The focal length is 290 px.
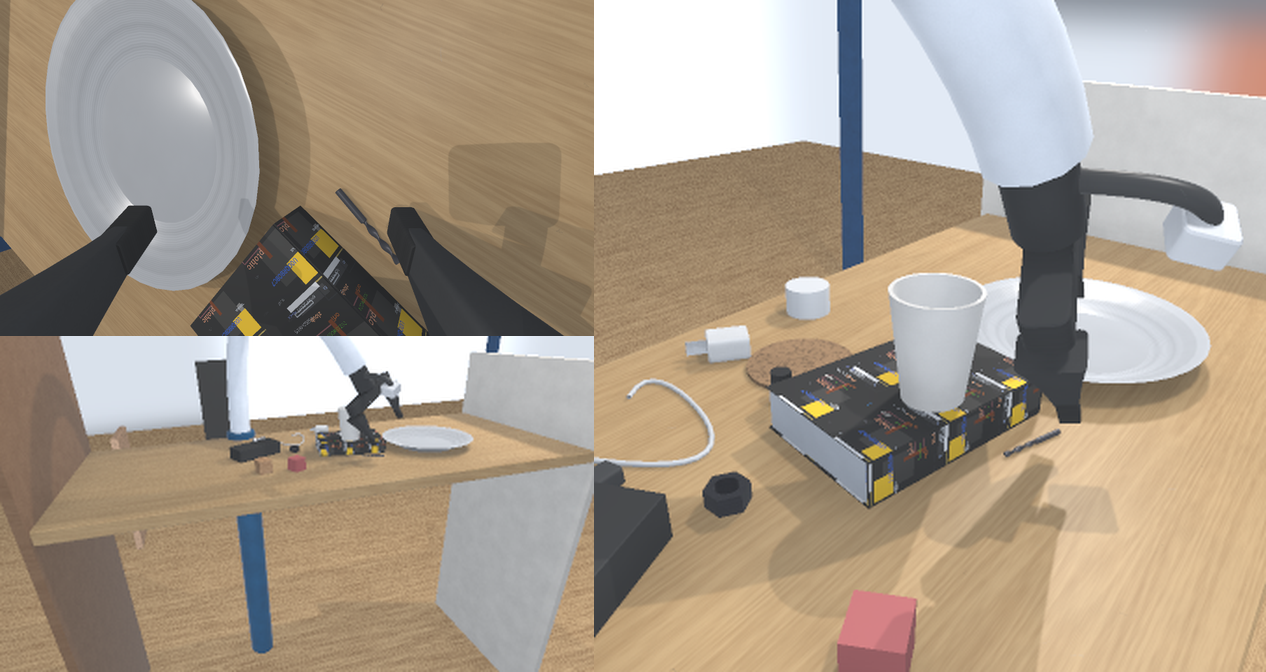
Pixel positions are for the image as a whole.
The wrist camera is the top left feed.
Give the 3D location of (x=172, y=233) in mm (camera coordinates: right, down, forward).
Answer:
(-108, 57, 252)

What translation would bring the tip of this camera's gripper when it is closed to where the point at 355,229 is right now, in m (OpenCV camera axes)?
(0.048, 0.015, 0.055)

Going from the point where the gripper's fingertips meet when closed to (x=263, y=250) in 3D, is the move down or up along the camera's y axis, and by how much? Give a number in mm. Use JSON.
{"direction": "down", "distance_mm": 26}

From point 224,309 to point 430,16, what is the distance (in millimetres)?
213

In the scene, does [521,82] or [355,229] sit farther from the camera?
[355,229]

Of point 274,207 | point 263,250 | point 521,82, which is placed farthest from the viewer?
point 274,207

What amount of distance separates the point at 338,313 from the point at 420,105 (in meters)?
0.120

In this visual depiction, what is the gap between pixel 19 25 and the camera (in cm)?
31.1

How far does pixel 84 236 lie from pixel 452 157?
1.242 feet

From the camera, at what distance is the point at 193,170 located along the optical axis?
231mm

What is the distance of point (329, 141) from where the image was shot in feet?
0.592

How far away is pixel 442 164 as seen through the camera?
0.508ft

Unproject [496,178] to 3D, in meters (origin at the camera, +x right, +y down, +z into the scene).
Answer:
(0.099, 0.005, 0.145)

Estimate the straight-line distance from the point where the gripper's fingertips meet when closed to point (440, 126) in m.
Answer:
0.099

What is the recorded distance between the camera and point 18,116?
34.9cm

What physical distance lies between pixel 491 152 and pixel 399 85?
56 millimetres

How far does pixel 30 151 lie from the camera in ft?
1.154

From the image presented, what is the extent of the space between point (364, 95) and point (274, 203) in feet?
0.313

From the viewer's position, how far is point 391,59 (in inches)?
6.15

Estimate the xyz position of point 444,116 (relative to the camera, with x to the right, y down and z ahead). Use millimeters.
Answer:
(76, -27, 150)

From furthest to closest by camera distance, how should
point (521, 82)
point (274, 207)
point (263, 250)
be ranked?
point (274, 207), point (263, 250), point (521, 82)

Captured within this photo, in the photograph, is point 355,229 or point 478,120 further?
point 355,229

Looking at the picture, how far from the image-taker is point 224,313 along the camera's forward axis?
7.82 inches

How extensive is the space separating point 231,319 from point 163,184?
0.124m

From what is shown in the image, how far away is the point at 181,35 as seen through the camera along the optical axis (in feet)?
0.655
